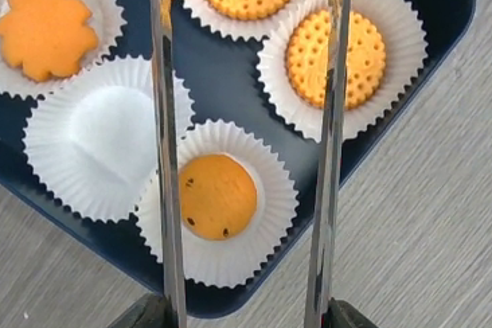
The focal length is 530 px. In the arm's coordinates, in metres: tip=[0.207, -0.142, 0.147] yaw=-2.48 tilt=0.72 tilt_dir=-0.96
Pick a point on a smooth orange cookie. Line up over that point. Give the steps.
Smooth orange cookie: pixel (46, 32)
Spot straight below the gripper: (237, 237)
Error right in the image ≈ -0.087 m
Error up in the image ≈ 0.096 m
Image right, in the arm's axes = (cos(yaw), sin(yaw)) = (cos(-2.48), sin(-2.48)) = (-0.789, -0.614)
Image up, in the arm's axes = (-sin(yaw), cos(yaw)) = (0.614, -0.789)
Move = error right × image right + error up × image up = -0.087 × (-0.789, -0.614) + 0.096 × (0.614, -0.789) = (0.128, -0.022) m
Goal = tip + move = (0.207, -0.142) + (0.128, -0.022) = (0.335, -0.164) m
Length of the move = √(0.128² + (-0.022)²) = 0.130 m
Lined up to begin with (within 0.02 m)? 0.130 ≥ 0.02, so no
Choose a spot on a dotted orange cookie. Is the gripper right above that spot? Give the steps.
Dotted orange cookie: pixel (308, 43)
Spot straight below the gripper: (237, 237)
Error right in the image ≈ 0.034 m
Error up in the image ≈ 0.094 m
Image right, in the arm's axes = (cos(yaw), sin(yaw)) = (cos(-2.48), sin(-2.48)) = (-0.789, -0.614)
Image up, in the arm's axes = (-sin(yaw), cos(yaw)) = (0.614, -0.789)
Move = error right × image right + error up × image up = 0.034 × (-0.789, -0.614) + 0.094 × (0.614, -0.789) = (0.031, -0.095) m
Goal = tip + move = (0.207, -0.142) + (0.031, -0.095) = (0.238, -0.237) m
Length of the move = √(0.031² + (-0.095)²) = 0.100 m
Lined up (within 0.02 m)? 0.100 ≥ 0.02, so no
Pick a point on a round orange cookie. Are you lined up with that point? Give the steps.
Round orange cookie: pixel (217, 190)
Spot straight below the gripper: (237, 237)
Error right in the image ≈ -0.010 m
Error up in the image ≈ 0.024 m
Image right, in the arm's axes = (cos(yaw), sin(yaw)) = (cos(-2.48), sin(-2.48)) = (-0.789, -0.614)
Image up, in the arm's axes = (-sin(yaw), cos(yaw)) = (0.614, -0.789)
Move = error right × image right + error up × image up = -0.010 × (-0.789, -0.614) + 0.024 × (0.614, -0.789) = (0.023, -0.013) m
Goal = tip + move = (0.207, -0.142) + (0.023, -0.013) = (0.230, -0.155) m
Length of the move = √(0.023² + (-0.013)²) = 0.026 m
Lined up (within 0.02 m)? 0.026 ≥ 0.02, so no
